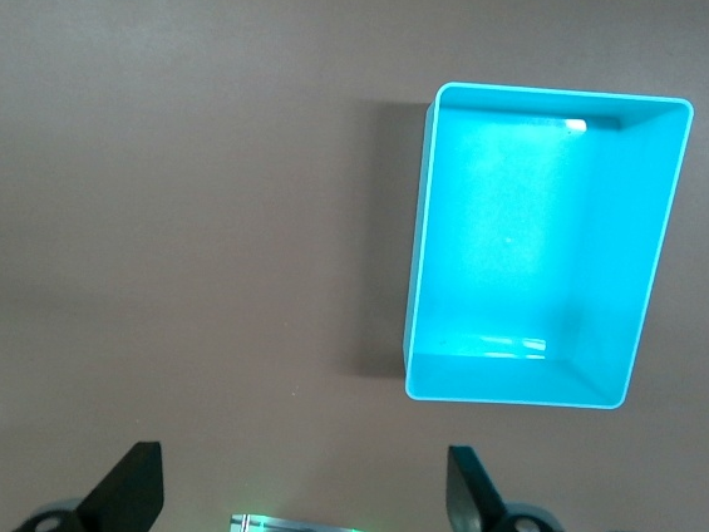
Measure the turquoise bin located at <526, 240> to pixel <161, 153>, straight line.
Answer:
0.439 m.
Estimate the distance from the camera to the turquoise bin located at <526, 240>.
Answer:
0.587 m.
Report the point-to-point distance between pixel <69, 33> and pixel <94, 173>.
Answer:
0.149 m.
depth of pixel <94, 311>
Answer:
0.593 m.
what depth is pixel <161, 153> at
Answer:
0.551 m.
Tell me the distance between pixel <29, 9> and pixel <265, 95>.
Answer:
0.263 m.
